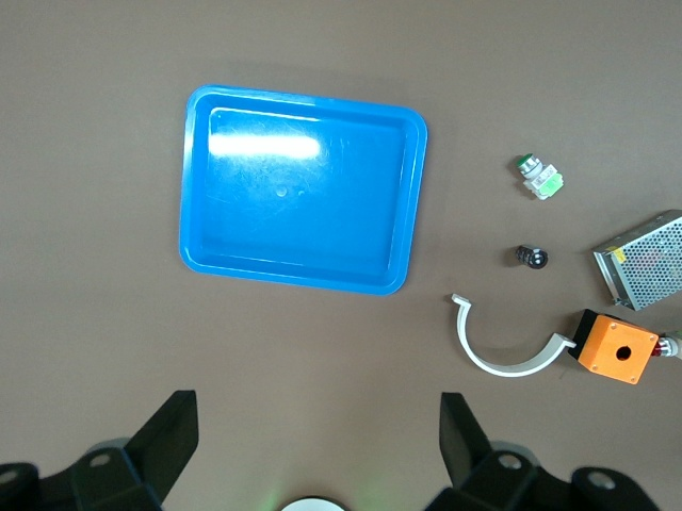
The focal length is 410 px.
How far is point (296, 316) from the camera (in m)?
0.64
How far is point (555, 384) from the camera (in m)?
0.65
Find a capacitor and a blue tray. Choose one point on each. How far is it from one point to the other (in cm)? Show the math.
Capacitor: pixel (531, 256), depth ≈ 57.1 cm
Blue tray: pixel (302, 183), depth ≈ 60.2 cm
Offset in the image plane ≈ 33.8 cm
Depth offset = 60.2 - 57.1 = 3.1 cm
Distance = √(offset in the image plane² + depth offset²) = √(33.8² + 3.1²) = 33.9 cm
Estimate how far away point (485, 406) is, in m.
0.66
